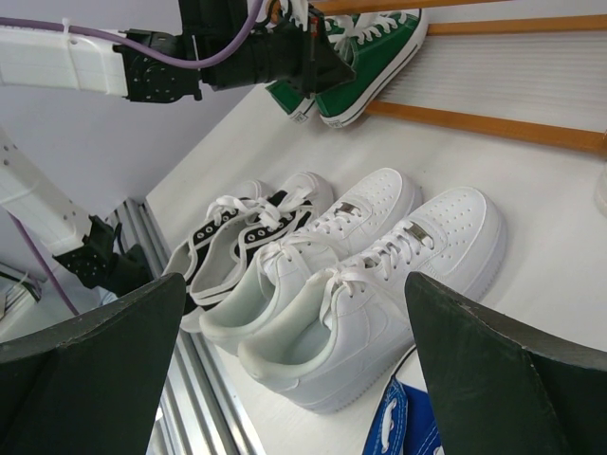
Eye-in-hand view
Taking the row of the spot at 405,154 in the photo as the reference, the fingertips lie below it.
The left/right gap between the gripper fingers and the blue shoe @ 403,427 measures 0.08 meters to the right.
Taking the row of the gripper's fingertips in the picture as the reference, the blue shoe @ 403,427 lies below it.
